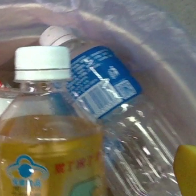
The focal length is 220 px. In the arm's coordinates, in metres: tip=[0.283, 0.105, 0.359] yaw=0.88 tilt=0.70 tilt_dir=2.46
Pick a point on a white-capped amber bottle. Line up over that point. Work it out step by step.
White-capped amber bottle: pixel (44, 135)
Going straight down, the gripper lands at: (71, 154)
Gap right in the image ≈ -0.013 m
Gap up in the image ≈ 0.009 m
Image right, in the arm's axes = (cos(yaw), sin(yaw)) = (cos(0.88), sin(0.88)) = (0.637, 0.771)
Image up, in the arm's axes = (-sin(yaw), cos(yaw)) = (-0.771, 0.637)
Move = gap right · image right + gap up · image up = -0.013 · (0.637, 0.771) + 0.009 · (-0.771, 0.637) = (-0.015, -0.004) m
New position = tip + move = (0.283, 0.105) + (-0.015, -0.004) = (0.268, 0.101) m
Length of the move = √((-0.015)² + (-0.004)²) = 0.016 m
Lined up to begin with (within 0.02 m)? 0.016 < 0.02, so yes
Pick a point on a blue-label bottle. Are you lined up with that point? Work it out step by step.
Blue-label bottle: pixel (105, 81)
Going straight down, the gripper lands at: (71, 154)
Gap right in the image ≈ 0.023 m
Gap up in the image ≈ 0.043 m
Image right, in the arm's axes = (cos(yaw), sin(yaw)) = (cos(0.88), sin(0.88)) = (0.637, 0.771)
Image up, in the arm's axes = (-sin(yaw), cos(yaw)) = (-0.771, 0.637)
Move = gap right · image right + gap up · image up = 0.023 · (0.637, 0.771) + 0.043 · (-0.771, 0.637) = (-0.019, 0.045) m
New position = tip + move = (0.283, 0.105) + (-0.019, 0.045) = (0.264, 0.150) m
Length of the move = √((-0.019)² + 0.045²) = 0.049 m
Lined up (within 0.02 m)? 0.049 ≥ 0.02, so no
